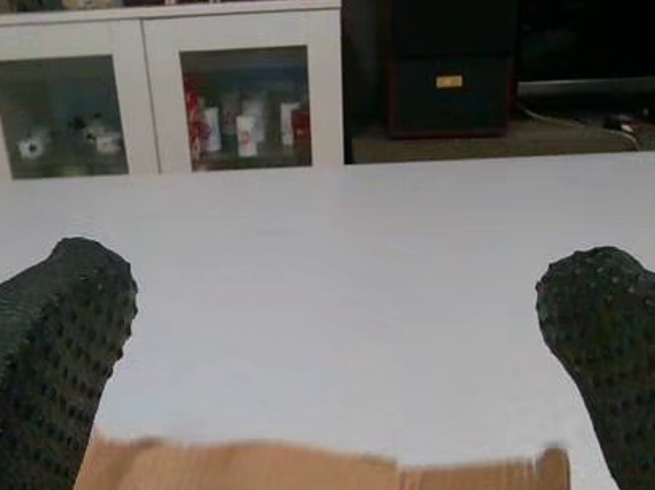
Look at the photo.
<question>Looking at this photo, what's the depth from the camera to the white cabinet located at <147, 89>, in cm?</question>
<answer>109.6 cm</answer>
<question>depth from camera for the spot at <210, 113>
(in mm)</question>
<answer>1133 mm</answer>
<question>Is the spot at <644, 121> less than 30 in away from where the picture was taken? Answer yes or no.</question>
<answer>no</answer>
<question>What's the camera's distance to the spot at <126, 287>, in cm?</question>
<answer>10.1 cm</answer>
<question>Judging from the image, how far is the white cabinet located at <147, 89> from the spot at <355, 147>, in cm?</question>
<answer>37.6 cm</answer>
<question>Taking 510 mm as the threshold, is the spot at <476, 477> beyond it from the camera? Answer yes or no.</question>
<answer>no</answer>
